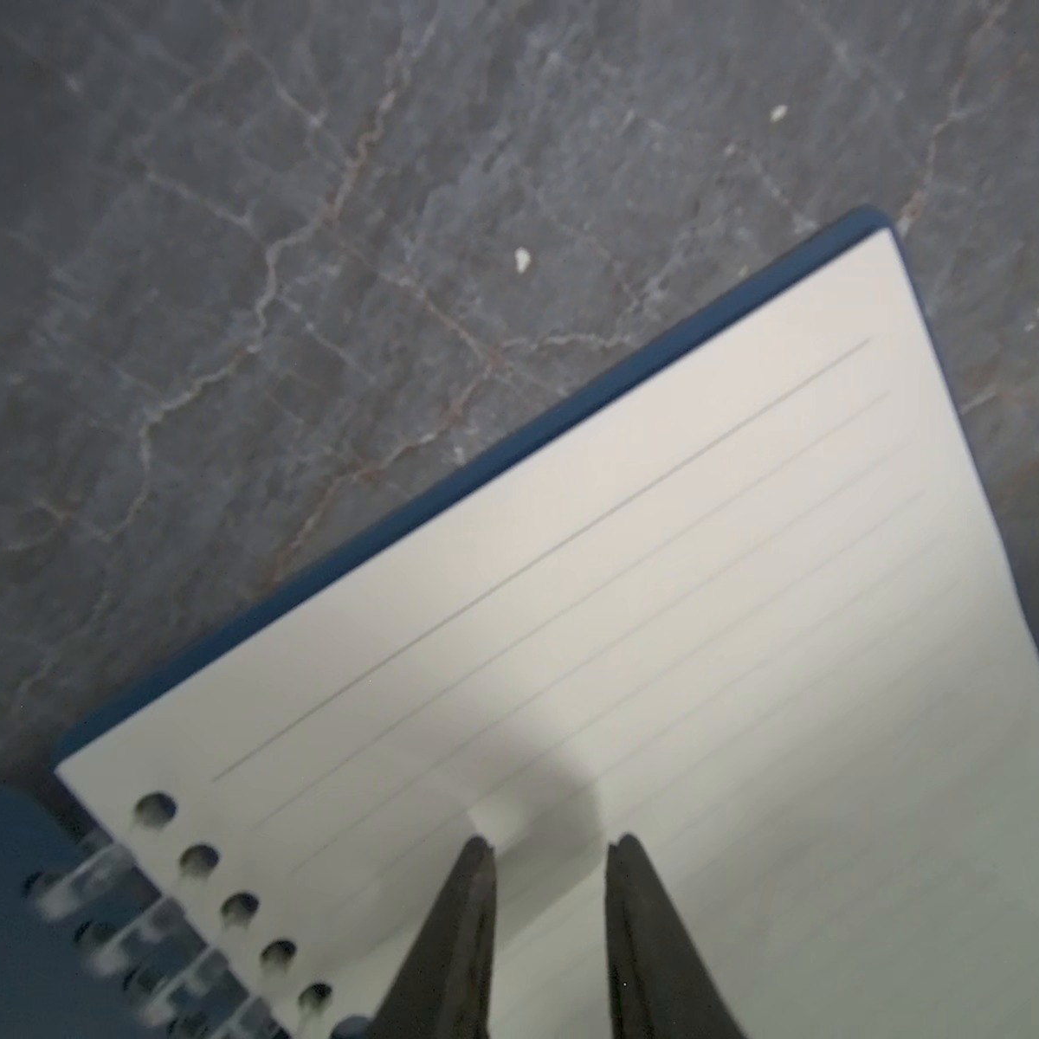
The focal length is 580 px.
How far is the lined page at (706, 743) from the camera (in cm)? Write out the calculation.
Real span ≈ 15.7 cm
Edge pixels: (194, 923), (1027, 631)
Span in the image = √((1027 − 194)² + (923 − 631)²) = 883 px
Depth = focal length × real span ÷ span in the image = 580 × 15.7 ÷ 883 = 10.3 cm
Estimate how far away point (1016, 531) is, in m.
0.113
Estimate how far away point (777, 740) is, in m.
0.107
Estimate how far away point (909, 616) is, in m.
0.110
